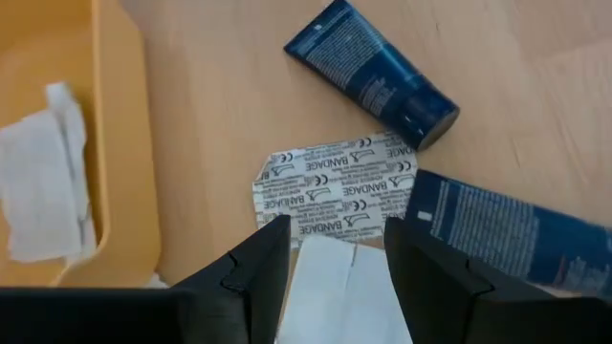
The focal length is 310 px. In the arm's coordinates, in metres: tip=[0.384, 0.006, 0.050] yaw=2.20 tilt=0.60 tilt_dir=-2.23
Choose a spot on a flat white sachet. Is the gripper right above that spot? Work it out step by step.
Flat white sachet: at (325, 290)
Going straight down, the gripper lands at: (348, 234)
Offset right in the image ≈ -0.012 m
Offset up in the image ≈ -0.028 m
Image right, in the arm's axes = (cos(yaw), sin(yaw)) = (cos(2.20), sin(2.20)) = (-0.589, 0.808)
Image up, in the arm's axes = (-sin(yaw), cos(yaw)) = (-0.808, -0.589)
Move = offset right * image right + offset up * image up = -0.012 * (-0.589, 0.808) + (-0.028) * (-0.808, -0.589) = (0.030, 0.007) m
Target = tip + move = (0.384, 0.006) + (0.030, 0.007) = (0.414, 0.013) m
Distance to move = sqrt(0.030^2 + 0.007^2) = 0.031 m
Lined up (within 0.02 m)? 0.031 >= 0.02, so no
